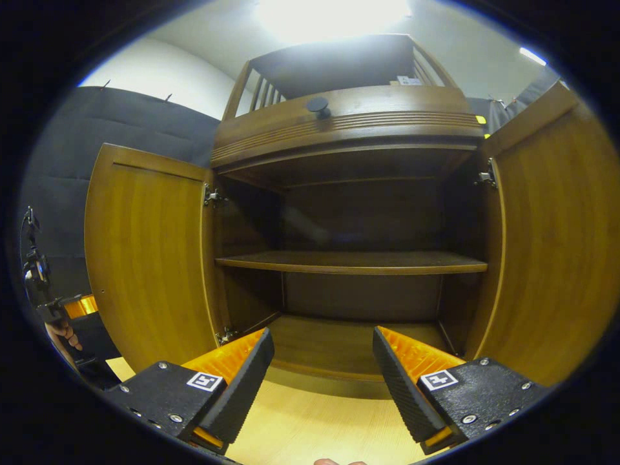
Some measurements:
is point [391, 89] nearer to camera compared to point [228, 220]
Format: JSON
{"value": true}
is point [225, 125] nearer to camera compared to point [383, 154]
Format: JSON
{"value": false}
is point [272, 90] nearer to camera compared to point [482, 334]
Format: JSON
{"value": false}
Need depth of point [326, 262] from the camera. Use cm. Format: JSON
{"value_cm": 41.6}
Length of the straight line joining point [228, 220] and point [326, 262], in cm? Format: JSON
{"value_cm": 29.3}
